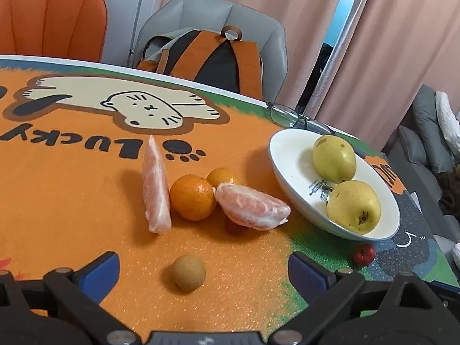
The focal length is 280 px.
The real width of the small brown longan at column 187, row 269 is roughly 25mm.
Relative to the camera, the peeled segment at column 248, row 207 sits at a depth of 236mm.
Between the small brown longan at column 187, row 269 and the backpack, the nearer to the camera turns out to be the small brown longan.
